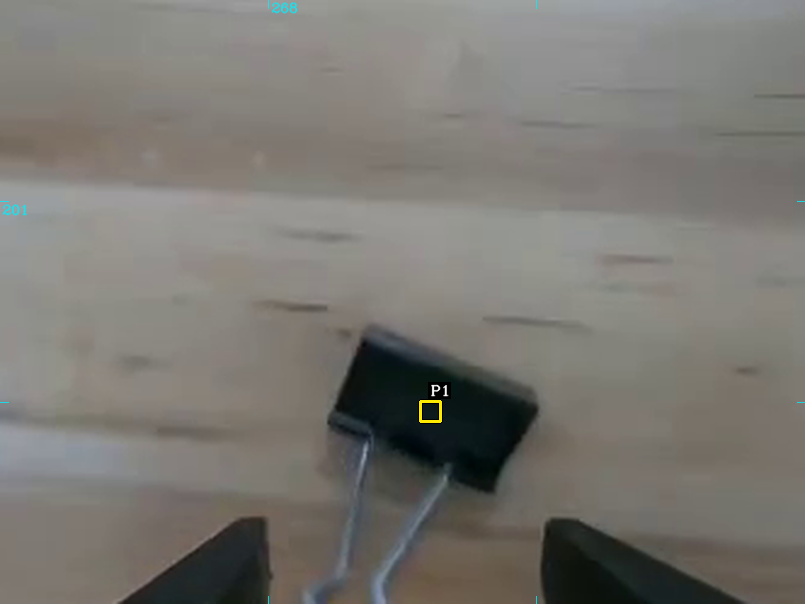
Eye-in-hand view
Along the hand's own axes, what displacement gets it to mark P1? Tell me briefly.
It's 0.6 centimeters right, 0.6 centimeters up and 3.8 centimeters forward.
